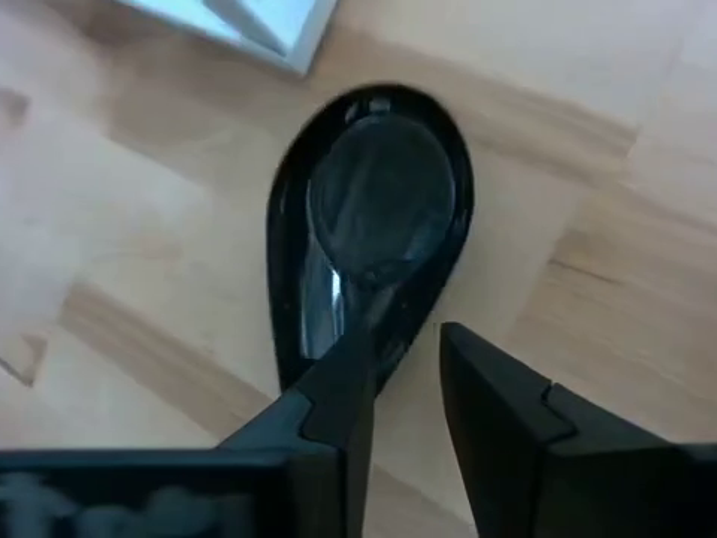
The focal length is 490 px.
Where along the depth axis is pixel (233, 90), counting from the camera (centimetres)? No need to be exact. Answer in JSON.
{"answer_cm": 14}
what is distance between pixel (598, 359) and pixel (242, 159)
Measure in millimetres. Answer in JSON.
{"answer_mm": 105}
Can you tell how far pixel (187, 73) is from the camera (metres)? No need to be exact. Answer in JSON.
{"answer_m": 0.15}
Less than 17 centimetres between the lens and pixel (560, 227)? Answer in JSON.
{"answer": true}
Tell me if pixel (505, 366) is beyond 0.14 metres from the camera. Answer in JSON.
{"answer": false}
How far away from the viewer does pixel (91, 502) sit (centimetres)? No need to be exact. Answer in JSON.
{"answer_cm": 4}
